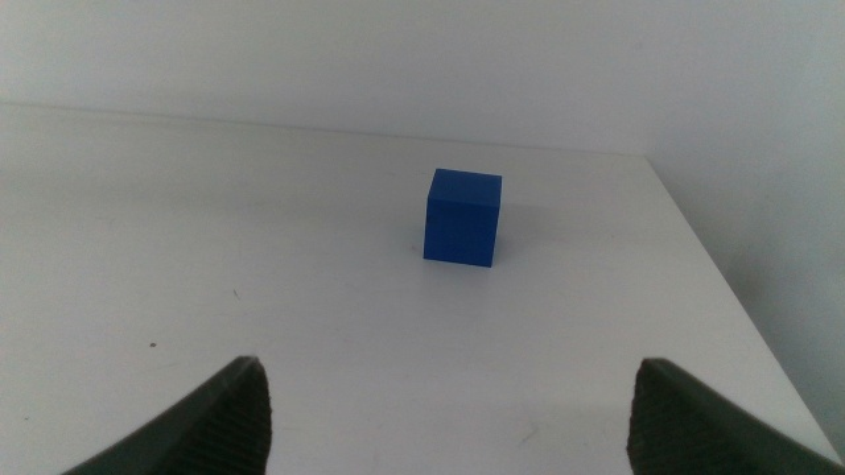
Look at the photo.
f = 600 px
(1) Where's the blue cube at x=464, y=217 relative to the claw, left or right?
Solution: right
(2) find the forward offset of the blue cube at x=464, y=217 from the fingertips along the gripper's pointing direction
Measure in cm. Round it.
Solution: 30
